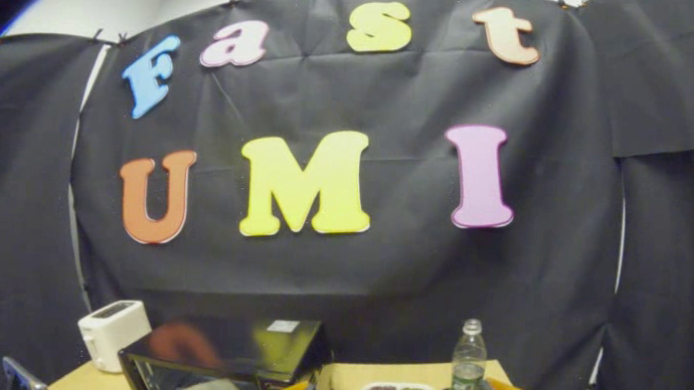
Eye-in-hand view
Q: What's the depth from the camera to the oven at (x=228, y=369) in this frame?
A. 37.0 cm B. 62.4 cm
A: A. 37.0 cm
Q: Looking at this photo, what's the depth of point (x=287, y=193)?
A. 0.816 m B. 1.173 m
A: A. 0.816 m
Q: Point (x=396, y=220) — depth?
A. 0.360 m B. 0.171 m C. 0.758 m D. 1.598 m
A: C. 0.758 m
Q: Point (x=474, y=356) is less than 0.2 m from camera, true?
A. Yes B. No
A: B. No
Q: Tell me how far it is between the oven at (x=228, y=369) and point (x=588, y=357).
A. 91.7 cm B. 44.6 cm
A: A. 91.7 cm
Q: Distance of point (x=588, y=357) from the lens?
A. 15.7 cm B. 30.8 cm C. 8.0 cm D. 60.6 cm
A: D. 60.6 cm
